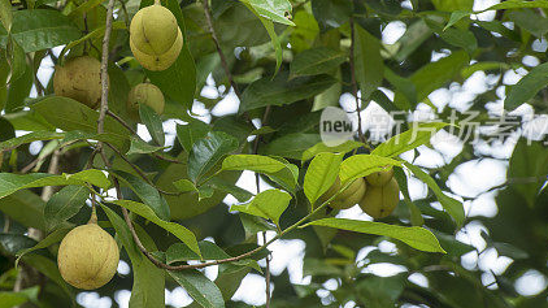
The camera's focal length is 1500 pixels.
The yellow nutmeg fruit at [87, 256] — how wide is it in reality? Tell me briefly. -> About 0.05 m across.
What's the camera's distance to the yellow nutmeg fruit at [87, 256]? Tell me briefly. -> Looks like 1.31 m.
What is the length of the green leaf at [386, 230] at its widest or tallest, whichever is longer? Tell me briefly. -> Roughly 0.12 m.
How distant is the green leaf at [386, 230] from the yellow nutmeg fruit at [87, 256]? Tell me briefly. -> Straight line: 0.26 m.
